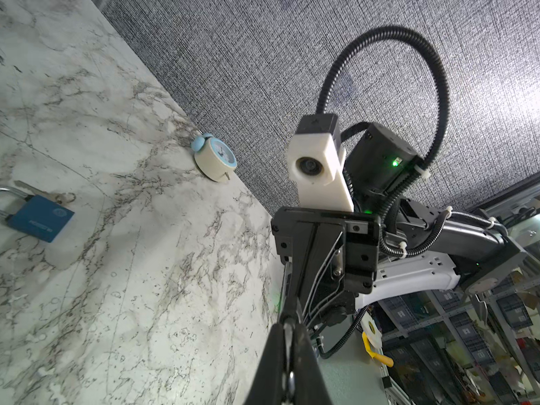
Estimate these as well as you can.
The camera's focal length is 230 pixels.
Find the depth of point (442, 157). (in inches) Depth: 23 inches.
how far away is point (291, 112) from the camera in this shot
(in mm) Close to 612 millimetres.
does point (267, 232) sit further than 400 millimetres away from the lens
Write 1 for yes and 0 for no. 1
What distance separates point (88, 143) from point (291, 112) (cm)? Close to 44 centimetres.
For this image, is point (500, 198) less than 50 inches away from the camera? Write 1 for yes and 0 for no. 1
